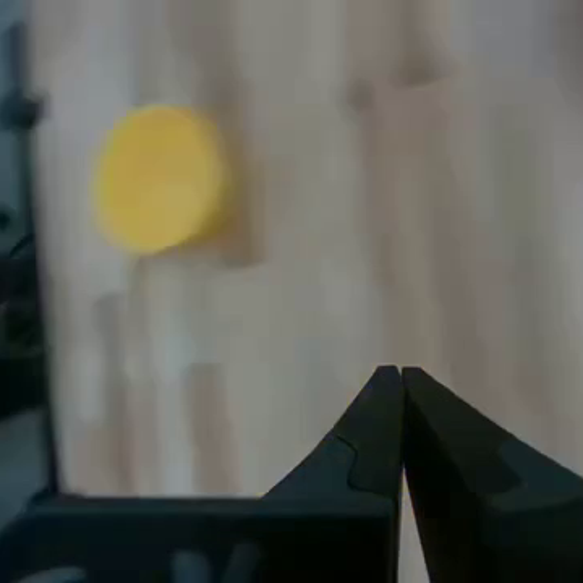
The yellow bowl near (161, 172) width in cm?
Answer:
Approx. 11.7cm.
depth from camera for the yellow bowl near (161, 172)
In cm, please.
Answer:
Approx. 44.2cm.
